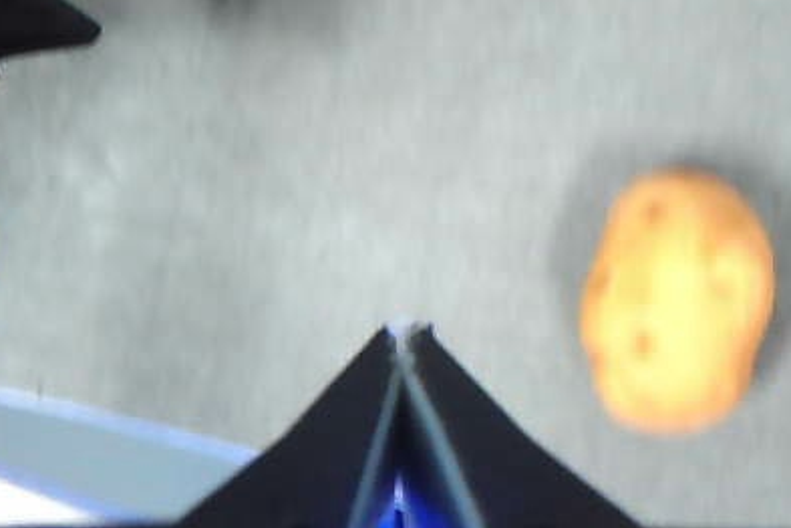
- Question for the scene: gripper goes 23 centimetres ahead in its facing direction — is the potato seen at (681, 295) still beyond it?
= no
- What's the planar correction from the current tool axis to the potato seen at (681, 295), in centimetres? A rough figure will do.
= right 9 and down 8
